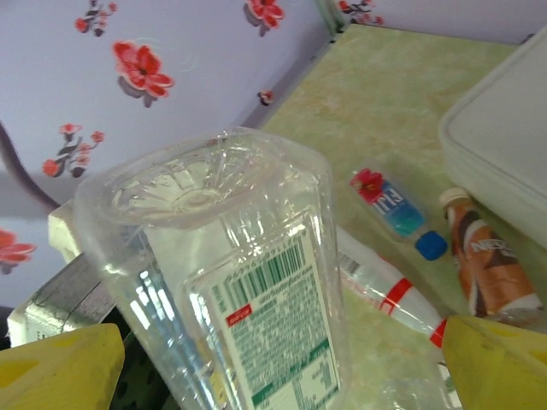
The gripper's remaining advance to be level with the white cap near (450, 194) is 310 mm.
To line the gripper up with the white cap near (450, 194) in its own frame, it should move 215 mm to the right and 87 mm down.
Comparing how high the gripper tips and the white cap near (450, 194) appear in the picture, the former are lower.
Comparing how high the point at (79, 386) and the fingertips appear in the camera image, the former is lower.
